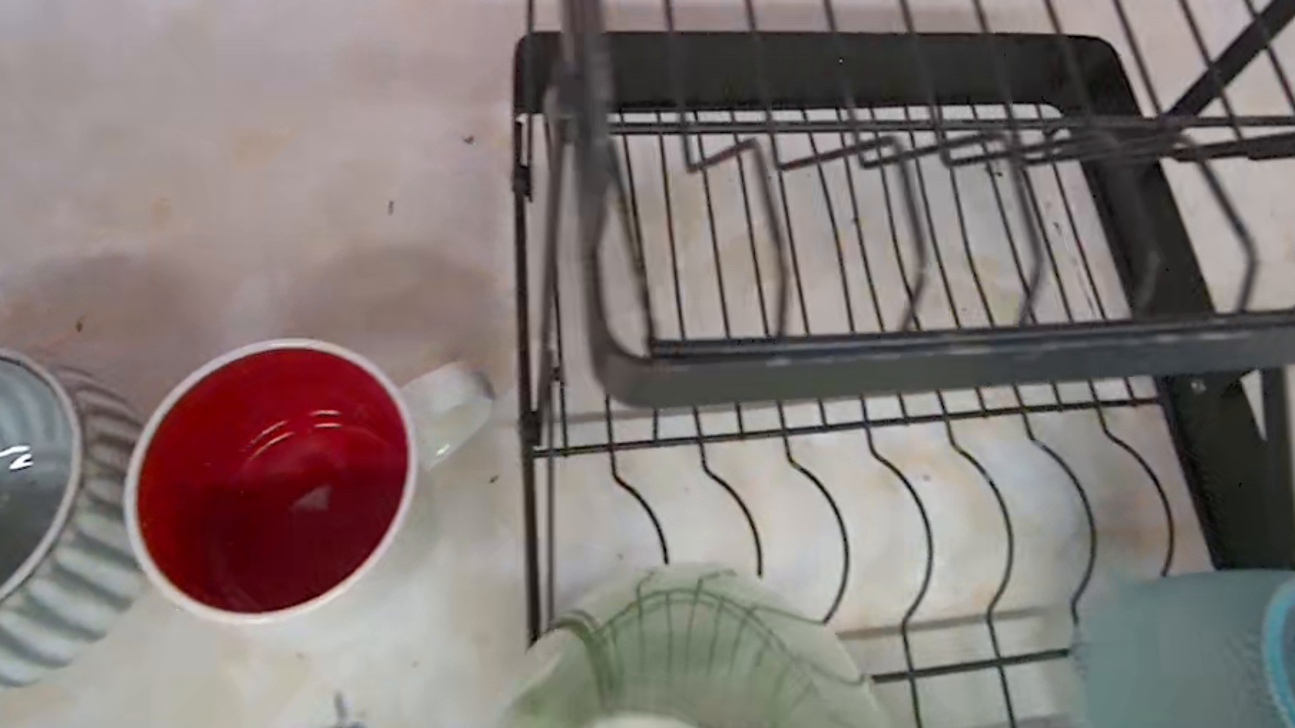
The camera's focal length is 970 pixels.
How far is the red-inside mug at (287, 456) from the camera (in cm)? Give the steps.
Real size ~ 9.6 cm
Edge pixels: (185, 380), (396, 538)
Apparent size = sqrt((396 - 185)**2 + (538 - 380)**2) = 264 px
Depth = focal length * real size / apparent size = 970 * 9.6 / 264 = 35.3 cm
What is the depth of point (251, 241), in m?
0.413
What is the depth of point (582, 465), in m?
0.375
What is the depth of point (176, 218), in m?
0.413
